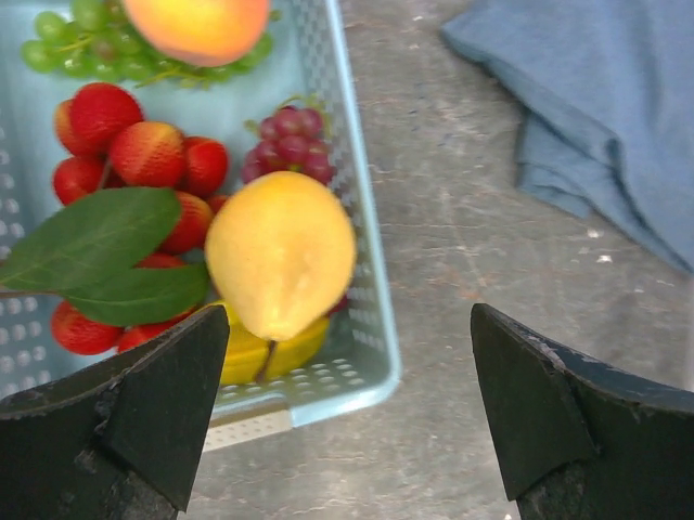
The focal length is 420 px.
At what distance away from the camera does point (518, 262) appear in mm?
349

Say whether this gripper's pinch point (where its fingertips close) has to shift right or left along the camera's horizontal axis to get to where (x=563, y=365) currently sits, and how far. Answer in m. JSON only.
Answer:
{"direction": "right", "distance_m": 0.048}

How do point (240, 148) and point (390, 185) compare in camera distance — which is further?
point (390, 185)

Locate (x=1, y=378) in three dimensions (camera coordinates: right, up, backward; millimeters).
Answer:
(-181, -61, -216)

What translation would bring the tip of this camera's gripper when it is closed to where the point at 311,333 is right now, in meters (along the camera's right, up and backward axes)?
(-0.023, -0.025, -0.107)

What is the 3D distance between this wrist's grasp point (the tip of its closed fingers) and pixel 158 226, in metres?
0.11

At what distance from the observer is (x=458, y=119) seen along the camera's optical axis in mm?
341

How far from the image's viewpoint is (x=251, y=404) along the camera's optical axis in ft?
0.77

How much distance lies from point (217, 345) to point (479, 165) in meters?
0.27

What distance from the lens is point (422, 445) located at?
0.32 m

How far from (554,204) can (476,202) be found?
71 millimetres

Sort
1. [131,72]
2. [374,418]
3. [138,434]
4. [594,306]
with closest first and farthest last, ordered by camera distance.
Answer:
1. [138,434]
2. [131,72]
3. [374,418]
4. [594,306]

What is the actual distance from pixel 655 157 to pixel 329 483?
376mm

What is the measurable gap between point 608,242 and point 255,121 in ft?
1.03

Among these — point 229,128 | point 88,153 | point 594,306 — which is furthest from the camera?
point 594,306

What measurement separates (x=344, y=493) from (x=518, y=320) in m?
0.19

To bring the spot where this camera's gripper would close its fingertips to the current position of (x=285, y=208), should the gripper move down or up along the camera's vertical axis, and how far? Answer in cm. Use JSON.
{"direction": "up", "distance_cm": 4.3}

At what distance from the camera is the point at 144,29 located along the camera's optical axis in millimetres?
213

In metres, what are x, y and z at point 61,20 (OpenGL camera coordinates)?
(-0.177, 0.145, -0.254)

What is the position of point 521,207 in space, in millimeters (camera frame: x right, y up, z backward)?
(139, 43, -351)

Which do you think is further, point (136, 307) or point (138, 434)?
point (136, 307)

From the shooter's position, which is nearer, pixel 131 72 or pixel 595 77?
pixel 131 72

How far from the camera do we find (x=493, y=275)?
0.34 m

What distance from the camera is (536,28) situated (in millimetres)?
315

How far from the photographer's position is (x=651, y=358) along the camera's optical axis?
377 millimetres

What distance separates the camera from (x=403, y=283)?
32.5 cm
